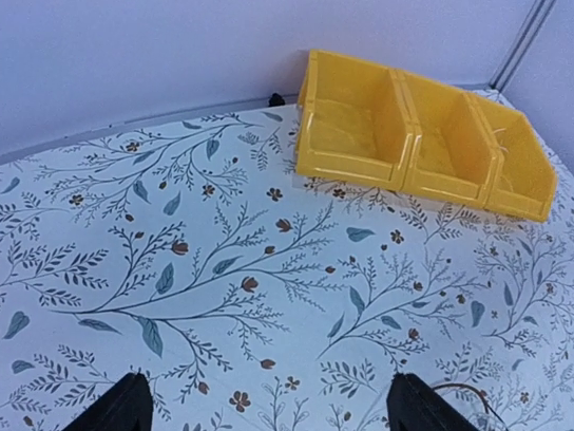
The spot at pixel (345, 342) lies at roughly 12 in from the camera.
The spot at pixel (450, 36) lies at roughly 21 in from the camera.
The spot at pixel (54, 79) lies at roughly 13 in from the camera.
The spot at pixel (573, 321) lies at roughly 14 in from the camera.
